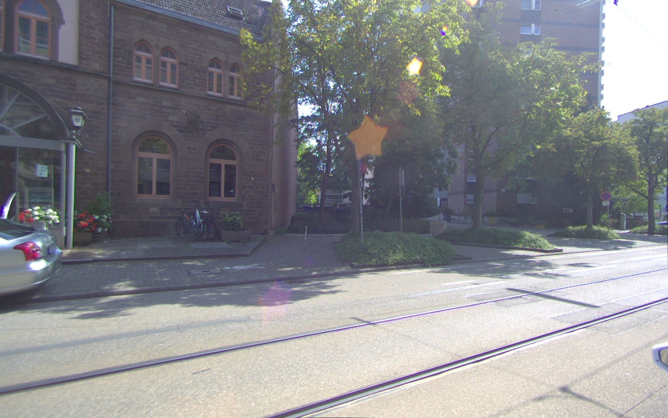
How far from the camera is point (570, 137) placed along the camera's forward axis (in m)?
22.9

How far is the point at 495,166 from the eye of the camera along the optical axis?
1698cm

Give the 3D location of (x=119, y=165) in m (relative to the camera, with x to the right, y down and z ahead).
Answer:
(-7.63, -1.55, 12.02)

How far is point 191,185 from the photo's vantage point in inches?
521

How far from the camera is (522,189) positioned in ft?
134

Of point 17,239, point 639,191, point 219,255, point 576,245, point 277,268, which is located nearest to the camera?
point 17,239

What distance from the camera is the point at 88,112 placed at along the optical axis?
11.2 meters

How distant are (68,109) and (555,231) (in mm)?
28016

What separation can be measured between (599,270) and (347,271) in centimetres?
674

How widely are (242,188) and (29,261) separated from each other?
9.18 meters

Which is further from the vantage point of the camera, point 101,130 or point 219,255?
point 101,130

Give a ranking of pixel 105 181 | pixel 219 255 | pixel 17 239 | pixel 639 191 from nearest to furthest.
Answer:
1. pixel 17 239
2. pixel 219 255
3. pixel 105 181
4. pixel 639 191

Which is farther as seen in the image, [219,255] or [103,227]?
[103,227]

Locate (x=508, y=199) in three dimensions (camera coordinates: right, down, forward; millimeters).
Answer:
(20435, -1398, 40733)

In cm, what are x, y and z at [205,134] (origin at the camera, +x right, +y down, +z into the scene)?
(-516, -292, 1348)

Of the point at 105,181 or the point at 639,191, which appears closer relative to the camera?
the point at 105,181

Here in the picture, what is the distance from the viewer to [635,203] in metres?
37.4

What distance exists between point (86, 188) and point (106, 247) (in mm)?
2923

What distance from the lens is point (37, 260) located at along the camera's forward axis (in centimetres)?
547

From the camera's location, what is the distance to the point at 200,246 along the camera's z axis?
10.5 m

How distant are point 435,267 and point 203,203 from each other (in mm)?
9058

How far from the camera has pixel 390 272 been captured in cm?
882

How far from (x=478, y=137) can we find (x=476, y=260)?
8.58m
